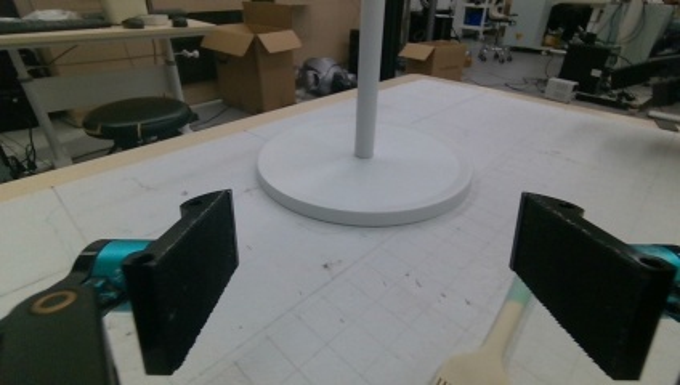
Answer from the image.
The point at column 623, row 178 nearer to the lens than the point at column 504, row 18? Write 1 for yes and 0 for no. 1
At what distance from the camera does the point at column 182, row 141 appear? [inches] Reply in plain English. Along the camera's viewing axis, the point at column 182, row 141 is 15.7 inches out.
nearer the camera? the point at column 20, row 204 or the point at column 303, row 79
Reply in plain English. When the point at column 20, row 204 and the point at column 303, row 79 are compared by distance to the camera, the closer is the point at column 20, row 204.
